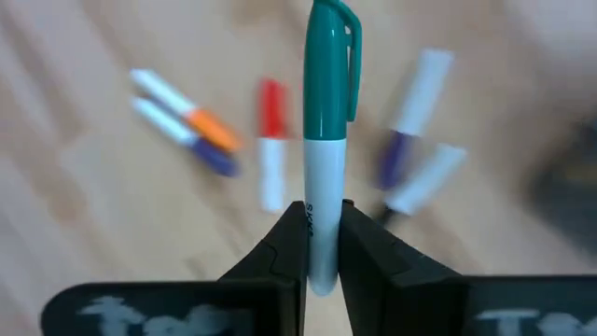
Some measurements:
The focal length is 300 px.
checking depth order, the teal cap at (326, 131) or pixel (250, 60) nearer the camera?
the teal cap at (326, 131)
